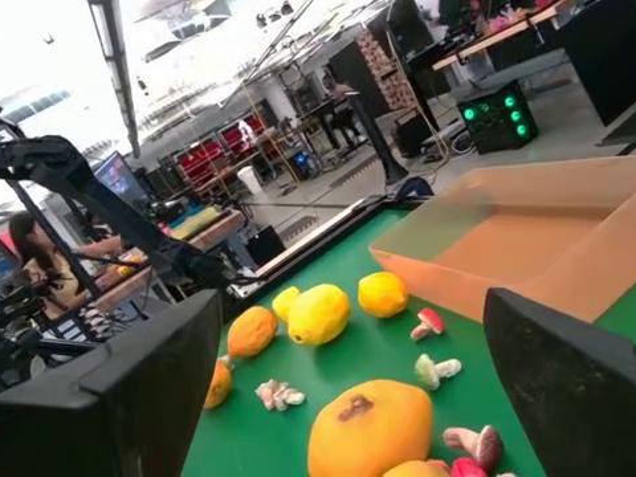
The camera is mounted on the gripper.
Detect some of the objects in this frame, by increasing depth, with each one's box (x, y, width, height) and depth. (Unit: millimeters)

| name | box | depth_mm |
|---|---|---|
| brown toy mushroom | [443, 425, 62, 47] | 261 |
| brown toy mushroom | [411, 307, 34, 34] | 411 |
| yellow lemon | [358, 272, 50, 46] | 476 |
| yellow lemon | [288, 284, 62, 62] | 495 |
| yellow lemon | [272, 286, 29, 37] | 591 |
| black computer tower | [246, 227, 39, 39] | 2899 |
| black computer tower | [458, 81, 81, 73] | 3262 |
| computer monitor | [371, 0, 62, 56] | 3935 |
| black computer tower | [392, 109, 40, 50] | 4388 |
| black computer tower | [288, 151, 25, 29] | 5229 |

